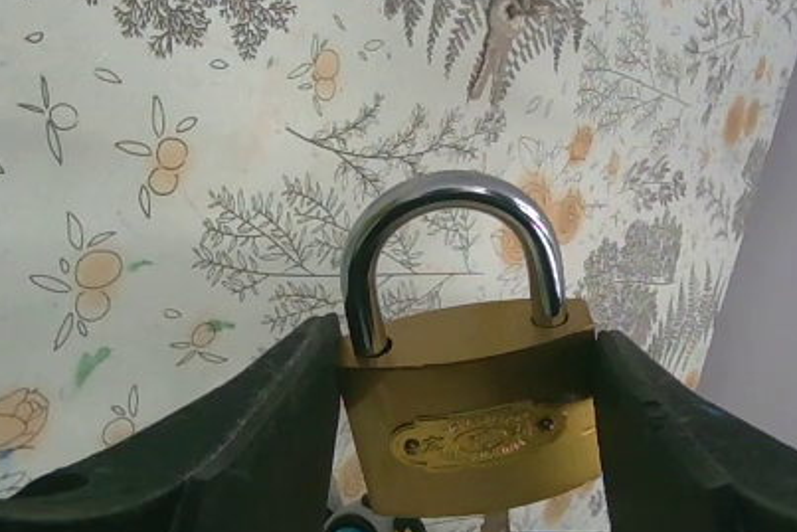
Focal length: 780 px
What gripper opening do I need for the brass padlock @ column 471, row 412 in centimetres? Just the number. 4.6
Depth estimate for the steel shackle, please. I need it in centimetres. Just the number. 12.5
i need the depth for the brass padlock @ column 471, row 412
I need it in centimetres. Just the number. 14.1
